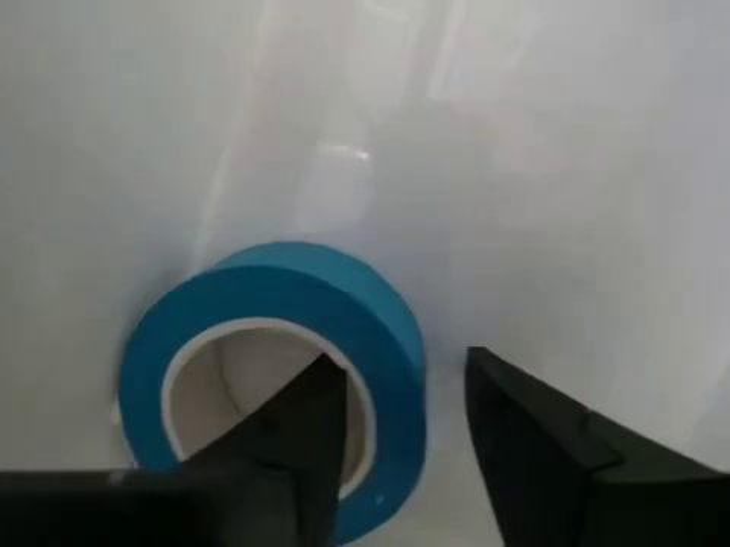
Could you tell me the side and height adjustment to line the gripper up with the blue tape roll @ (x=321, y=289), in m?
0.016 left, 0.023 up

